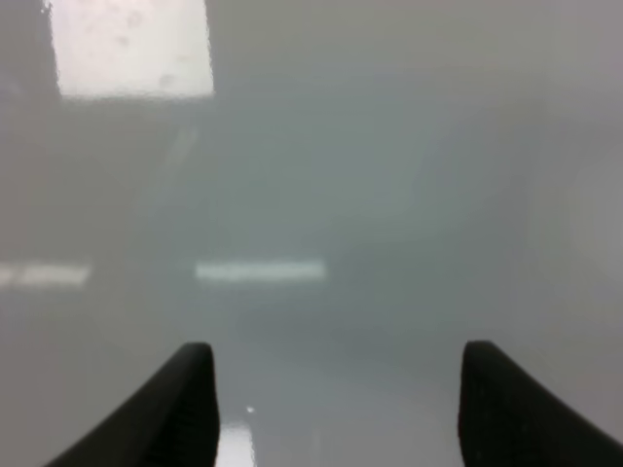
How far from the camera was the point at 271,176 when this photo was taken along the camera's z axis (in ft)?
0.775

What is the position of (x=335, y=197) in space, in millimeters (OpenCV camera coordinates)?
(10, -16, 236)

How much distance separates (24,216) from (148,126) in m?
0.062

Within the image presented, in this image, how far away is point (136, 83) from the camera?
0.775 ft

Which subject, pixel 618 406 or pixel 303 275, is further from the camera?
pixel 303 275

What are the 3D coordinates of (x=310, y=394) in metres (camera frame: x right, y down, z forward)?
(0.000, 0.064, 0.238)

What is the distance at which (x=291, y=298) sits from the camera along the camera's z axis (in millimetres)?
238

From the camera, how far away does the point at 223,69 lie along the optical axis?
23.4 cm

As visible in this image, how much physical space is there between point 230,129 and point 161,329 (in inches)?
3.35

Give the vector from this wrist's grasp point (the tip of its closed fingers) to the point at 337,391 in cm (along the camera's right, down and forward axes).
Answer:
(0.7, 3.2, 11.9)

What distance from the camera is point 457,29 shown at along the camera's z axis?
0.748ft

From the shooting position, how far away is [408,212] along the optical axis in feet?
0.773

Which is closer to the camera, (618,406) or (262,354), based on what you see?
(618,406)

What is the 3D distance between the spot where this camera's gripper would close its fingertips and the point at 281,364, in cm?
12.1

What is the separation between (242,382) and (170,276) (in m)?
0.052

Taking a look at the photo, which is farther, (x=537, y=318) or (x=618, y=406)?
(x=537, y=318)

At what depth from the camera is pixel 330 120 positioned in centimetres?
23.4

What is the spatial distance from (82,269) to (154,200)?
1.58 inches

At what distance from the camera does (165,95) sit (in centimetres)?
23.6

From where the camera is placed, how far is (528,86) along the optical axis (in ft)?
0.754

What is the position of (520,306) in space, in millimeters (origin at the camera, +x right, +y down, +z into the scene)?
(85, 28, 237)

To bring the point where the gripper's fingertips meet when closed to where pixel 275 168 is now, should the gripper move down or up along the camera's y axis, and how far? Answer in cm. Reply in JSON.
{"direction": "up", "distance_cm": 5.8}

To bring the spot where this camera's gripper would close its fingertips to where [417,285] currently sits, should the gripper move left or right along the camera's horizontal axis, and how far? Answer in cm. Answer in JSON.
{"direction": "right", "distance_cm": 3.9}

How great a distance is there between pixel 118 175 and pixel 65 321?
63mm
